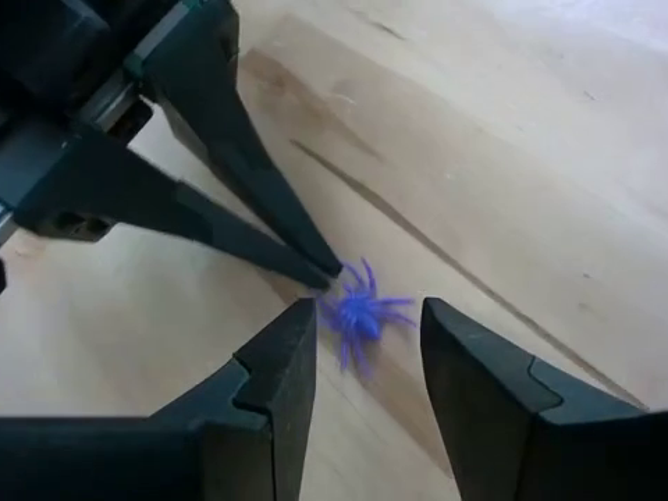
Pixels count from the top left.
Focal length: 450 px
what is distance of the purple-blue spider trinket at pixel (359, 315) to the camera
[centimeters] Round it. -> Approx. 14 cm.
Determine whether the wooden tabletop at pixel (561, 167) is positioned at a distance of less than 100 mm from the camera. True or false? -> False.
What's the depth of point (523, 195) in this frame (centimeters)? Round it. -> Approx. 13 cm.
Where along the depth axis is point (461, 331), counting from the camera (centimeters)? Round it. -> Approx. 9 cm.
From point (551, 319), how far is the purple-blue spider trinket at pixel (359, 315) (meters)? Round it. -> Approx. 0.05 m.
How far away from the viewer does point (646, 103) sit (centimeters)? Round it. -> Approx. 13 cm.
